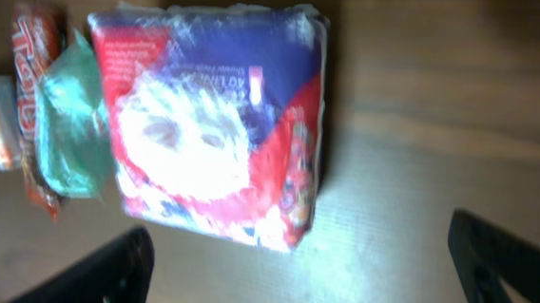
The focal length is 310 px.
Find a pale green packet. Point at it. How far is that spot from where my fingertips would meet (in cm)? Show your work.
Where the fingertips would meet: pixel (290, 244), depth ~ 9.5 cm
Pale green packet: pixel (72, 140), depth ~ 21.8 cm
Ahead = object depth - fingertip depth = 21.8 - 9.5 = 12.3 cm
Right of the fingertips ~ -15.5 cm
Down from the fingertips ~ -2.8 cm
Straight-line distance = sqrt(ahead**2 + right**2 + down**2) = sqrt(12.3**2 + (-15.5)**2 + (-2.8)**2) = 20.0 cm
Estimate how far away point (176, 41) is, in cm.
15.3
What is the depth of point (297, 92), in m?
0.145
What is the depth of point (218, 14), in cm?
15.6
